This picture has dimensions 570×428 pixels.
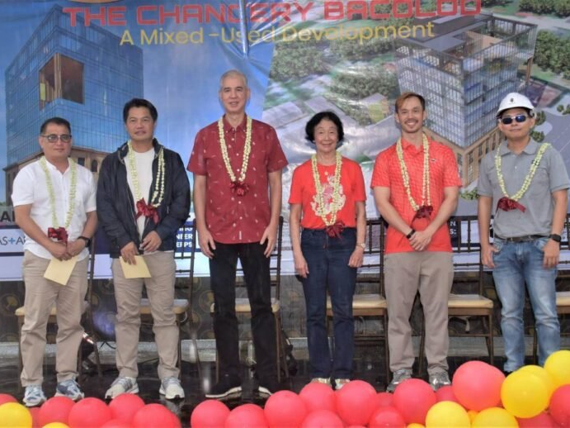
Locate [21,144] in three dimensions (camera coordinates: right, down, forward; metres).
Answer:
(-1.80, -0.48, 4.43)

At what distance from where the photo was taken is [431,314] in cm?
343

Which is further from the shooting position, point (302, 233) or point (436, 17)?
point (436, 17)

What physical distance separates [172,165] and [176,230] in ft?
1.21

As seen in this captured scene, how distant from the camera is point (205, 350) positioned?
454 cm

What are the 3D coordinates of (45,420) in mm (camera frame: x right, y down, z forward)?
(-839, 722, 2269)

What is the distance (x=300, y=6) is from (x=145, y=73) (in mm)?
1140

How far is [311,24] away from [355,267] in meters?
1.78

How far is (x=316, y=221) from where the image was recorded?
11.3 feet

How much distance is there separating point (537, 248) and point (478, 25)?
168cm

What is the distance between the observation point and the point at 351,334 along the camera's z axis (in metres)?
3.49

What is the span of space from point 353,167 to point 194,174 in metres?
0.87

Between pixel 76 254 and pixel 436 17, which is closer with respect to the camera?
pixel 76 254

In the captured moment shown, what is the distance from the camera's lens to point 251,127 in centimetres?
352

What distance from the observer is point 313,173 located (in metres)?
3.51

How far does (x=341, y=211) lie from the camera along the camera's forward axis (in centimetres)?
344

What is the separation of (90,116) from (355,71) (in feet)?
6.01

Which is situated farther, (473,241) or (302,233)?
(473,241)

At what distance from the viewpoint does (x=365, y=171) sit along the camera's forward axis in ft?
14.2

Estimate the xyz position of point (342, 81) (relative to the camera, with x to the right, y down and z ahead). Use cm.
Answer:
(39, -89, 432)

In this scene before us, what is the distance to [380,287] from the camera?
163 inches
